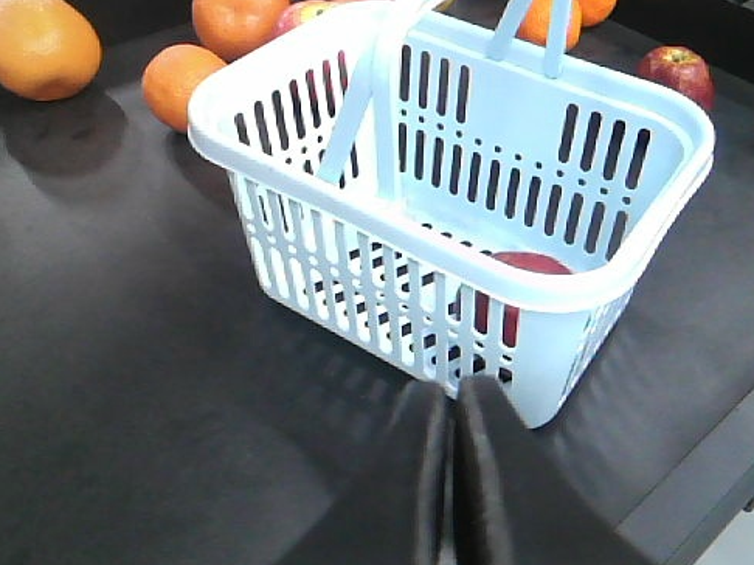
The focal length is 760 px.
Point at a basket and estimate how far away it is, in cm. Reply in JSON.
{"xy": [332, 264], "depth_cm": 45.3}
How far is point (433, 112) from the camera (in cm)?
55.9
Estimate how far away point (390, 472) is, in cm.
8.7
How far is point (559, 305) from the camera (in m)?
0.354
